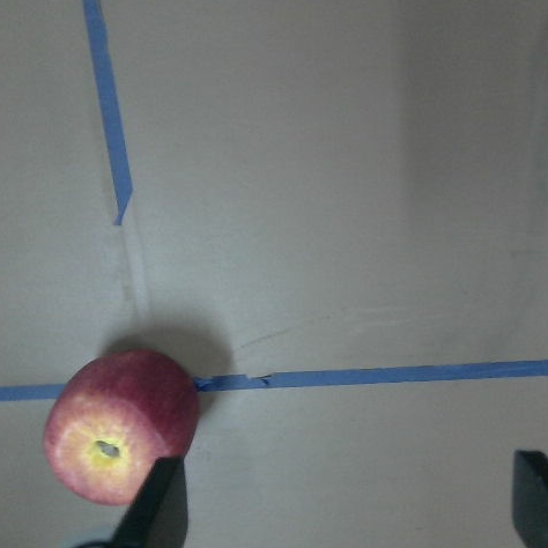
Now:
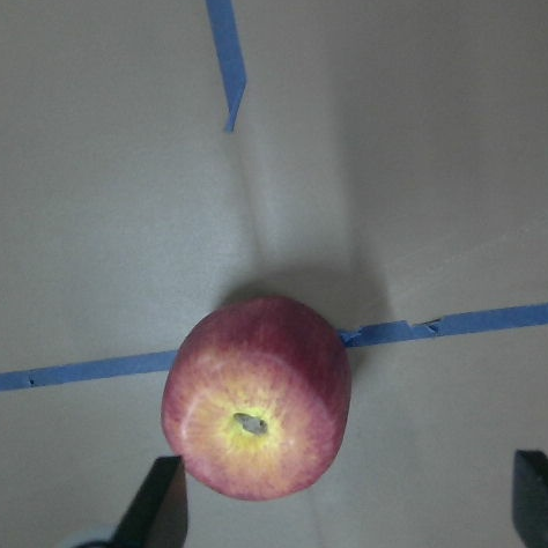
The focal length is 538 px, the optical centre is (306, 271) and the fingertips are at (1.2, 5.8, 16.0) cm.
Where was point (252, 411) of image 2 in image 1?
[108, 440]
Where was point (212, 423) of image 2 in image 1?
[78, 447]
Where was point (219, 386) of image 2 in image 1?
[84, 421]
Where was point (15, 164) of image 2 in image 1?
out of view
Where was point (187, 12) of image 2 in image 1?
[90, 136]
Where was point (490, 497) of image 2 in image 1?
[306, 511]
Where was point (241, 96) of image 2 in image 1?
[128, 200]
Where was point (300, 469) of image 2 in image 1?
[141, 484]
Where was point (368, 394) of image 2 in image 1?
[216, 428]
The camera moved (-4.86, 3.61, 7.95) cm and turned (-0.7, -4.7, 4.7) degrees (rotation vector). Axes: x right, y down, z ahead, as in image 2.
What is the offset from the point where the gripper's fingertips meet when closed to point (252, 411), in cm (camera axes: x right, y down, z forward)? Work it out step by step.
In image 1: (108, 440)
Lens distortion: small
Without the rotation = (108, 440) rotated by (0.7, 4.7, -4.7) degrees = (171, 442)
Shift in x = 171 − 252 = -81 px
Pixels from centre = 171 − 306 = -135 px
Depth = (focal length × move right − pixels from centre × move ahead) ÷ shift = (538 × (-4.86) − (-135) × 7.95) ÷ (-81) = (-2614.68 − (-1073.25)) ÷ (-81) = -1541.43 ÷ (-81) = 19.0 cm
Right of the camera = (x − centre x) × depth ÷ focal length = (252 − 306) × 19.0 ÷ 538 = -1.9 cm
Down from the camera = (y − centre y) × depth ÷ focal length = (411 − 271) × 19.0 ÷ 538 = 4.9 cm
From the fingertips = (right, down, depth) − fingertips = (-1.9, 4.9, 19.0) − (1.2, 5.8, 16.0) = (-3.1, -0.9, 3.0) cm
If I closed now, would that point be between the fingertips? no
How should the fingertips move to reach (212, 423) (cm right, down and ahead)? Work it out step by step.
In image 1: (78, 447)
Lens distortion: small
Without the rotation = (78, 447) rotated by (0.7, 4.7, -4.7) degrees = (143, 450)
Shift in x = 143 − 212 = -69 px
Pixels from centre = 143 − 306 = -163 px
Depth = (focal length × move right − pixels from centre × move ahead) ÷ shift = (538 × (-4.86) − (-163) × 7.95) ÷ (-69) = (-2614.68 − (-1295.85)) ÷ (-69) = -1318.83 ÷ (-69) = 19.1 cm
Right of the camera = (x − centre x) × depth ÷ focal length = (212 − 306) × 19.1 ÷ 538 = -3.3 cm
Down from the camera = (y − centre y) × depth ÷ focal length = (423 − 271) × 19.1 ÷ 538 = 5.4 cm
From the fingertips = (right, down, depth) − fingertips = (-3.3, 5.4, 19.1) − (1.2, 5.8, 16.0) = (-4.5, -0.4, 3.1) cm
If I closed now, would that point be between the fingertips? no
